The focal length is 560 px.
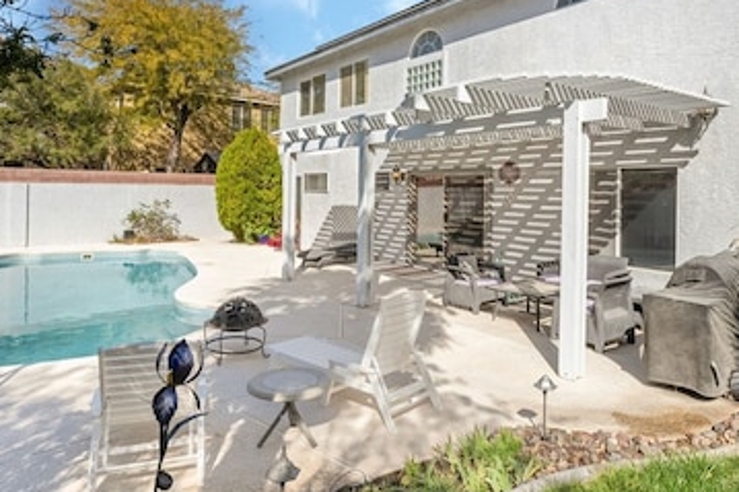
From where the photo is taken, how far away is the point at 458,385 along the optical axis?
7.47 metres

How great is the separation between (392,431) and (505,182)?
32.1ft

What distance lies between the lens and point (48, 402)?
731 centimetres

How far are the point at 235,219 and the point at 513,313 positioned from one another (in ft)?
52.7

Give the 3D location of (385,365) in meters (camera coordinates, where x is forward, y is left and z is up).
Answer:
(6.54, -0.22, -1.32)

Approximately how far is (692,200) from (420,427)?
281 inches

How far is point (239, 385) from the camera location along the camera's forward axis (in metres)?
7.77

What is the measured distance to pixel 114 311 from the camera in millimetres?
14266

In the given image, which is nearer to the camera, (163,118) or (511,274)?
(511,274)

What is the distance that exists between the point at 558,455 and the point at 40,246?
24858mm

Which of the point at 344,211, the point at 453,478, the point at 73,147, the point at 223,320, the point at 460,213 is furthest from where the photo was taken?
the point at 73,147

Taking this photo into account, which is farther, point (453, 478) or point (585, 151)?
point (585, 151)

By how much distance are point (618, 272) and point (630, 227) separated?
84.2 inches

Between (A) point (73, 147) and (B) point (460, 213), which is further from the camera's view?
(A) point (73, 147)

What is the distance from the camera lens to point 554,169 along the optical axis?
13230 millimetres

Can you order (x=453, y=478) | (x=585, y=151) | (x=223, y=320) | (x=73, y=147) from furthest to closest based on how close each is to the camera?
(x=73, y=147) > (x=223, y=320) > (x=585, y=151) > (x=453, y=478)

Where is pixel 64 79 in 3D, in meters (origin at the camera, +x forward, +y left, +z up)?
(27.42, 14.54, 8.17)

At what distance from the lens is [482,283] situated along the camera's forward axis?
11.5 meters

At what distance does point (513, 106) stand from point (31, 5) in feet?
22.9

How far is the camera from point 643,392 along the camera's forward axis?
710 cm

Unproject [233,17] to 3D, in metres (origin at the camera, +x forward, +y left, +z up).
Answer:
(32.38, 7.92, 13.60)

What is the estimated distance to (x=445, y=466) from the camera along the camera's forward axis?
528 centimetres

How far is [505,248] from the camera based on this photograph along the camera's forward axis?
1466 centimetres
